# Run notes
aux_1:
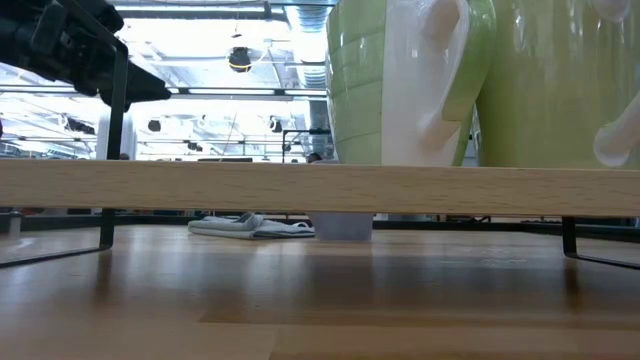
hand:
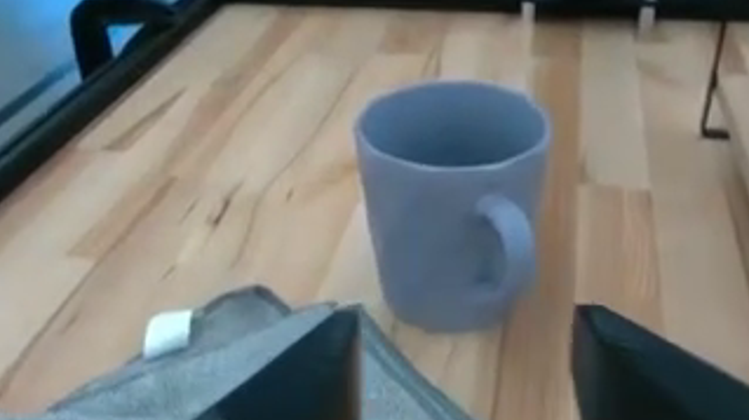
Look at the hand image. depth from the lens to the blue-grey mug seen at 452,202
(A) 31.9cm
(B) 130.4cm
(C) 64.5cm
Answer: (A) 31.9cm
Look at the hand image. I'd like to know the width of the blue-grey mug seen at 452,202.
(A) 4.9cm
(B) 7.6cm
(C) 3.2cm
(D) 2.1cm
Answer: (B) 7.6cm
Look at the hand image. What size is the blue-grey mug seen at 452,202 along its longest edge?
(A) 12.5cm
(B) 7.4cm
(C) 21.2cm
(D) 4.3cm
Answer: (A) 12.5cm
